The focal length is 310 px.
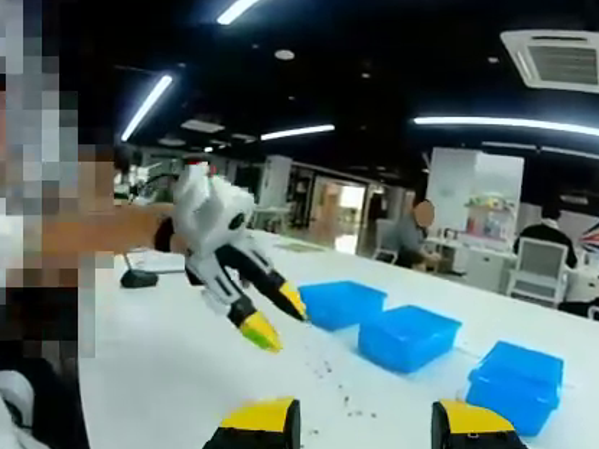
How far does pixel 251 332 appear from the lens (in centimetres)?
30.3

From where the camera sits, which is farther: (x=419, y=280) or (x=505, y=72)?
(x=505, y=72)

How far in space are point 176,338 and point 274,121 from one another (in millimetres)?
5138

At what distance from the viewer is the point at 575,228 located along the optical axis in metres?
3.545

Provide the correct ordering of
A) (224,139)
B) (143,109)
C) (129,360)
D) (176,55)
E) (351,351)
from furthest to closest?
(224,139)
(143,109)
(176,55)
(351,351)
(129,360)

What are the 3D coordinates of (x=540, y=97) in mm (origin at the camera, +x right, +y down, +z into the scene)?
(2391, -1455, 2267)

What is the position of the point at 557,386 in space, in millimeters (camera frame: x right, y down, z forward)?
(314, 199, 238)

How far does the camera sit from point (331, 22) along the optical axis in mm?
2327

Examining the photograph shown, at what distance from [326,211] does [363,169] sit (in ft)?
2.955

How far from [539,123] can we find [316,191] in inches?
137.84

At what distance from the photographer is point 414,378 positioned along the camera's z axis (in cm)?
37.9

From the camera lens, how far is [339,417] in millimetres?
291

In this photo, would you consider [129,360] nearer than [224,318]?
Yes

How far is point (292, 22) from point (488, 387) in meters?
3.037

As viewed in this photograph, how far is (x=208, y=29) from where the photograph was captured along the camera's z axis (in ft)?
8.733

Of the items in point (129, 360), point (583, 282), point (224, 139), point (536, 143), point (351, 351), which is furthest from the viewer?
point (224, 139)

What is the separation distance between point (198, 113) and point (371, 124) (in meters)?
3.001

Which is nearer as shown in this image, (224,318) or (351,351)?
(351,351)

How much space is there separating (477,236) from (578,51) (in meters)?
2.785

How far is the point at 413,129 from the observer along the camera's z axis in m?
4.509

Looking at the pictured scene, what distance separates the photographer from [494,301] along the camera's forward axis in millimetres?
837

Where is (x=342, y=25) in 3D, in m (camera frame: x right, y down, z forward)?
(0.282, -1.811, 2.329)

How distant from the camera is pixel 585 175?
11.312ft
